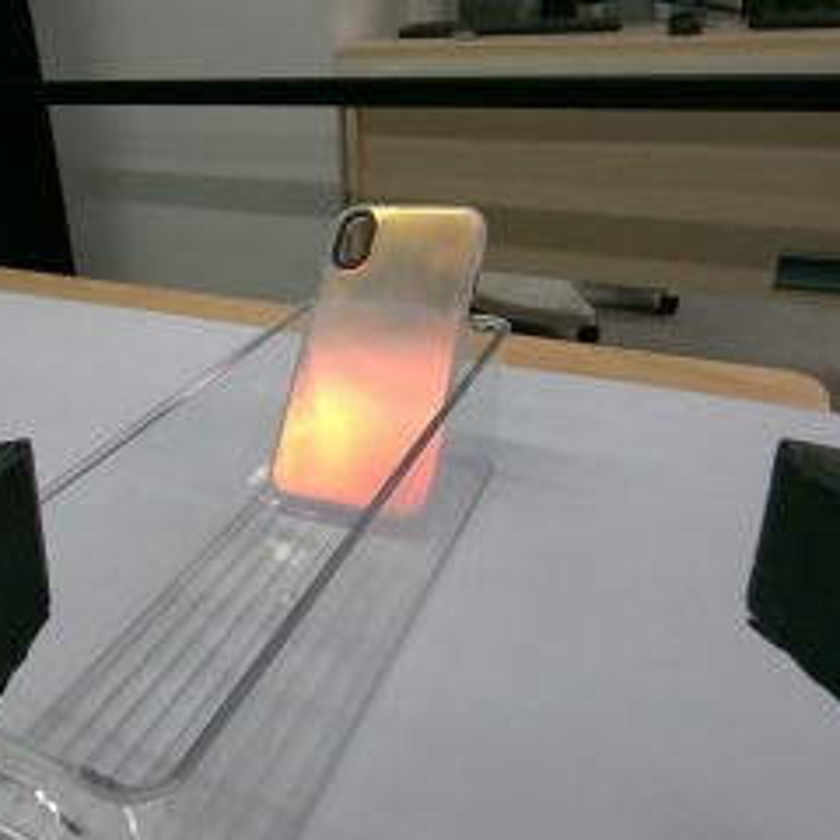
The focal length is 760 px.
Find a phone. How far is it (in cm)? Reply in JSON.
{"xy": [376, 362], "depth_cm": 33.7}
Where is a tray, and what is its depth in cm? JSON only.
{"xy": [239, 593], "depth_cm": 29.1}
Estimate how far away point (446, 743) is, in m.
0.227
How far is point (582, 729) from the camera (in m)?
0.228
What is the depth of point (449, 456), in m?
0.273
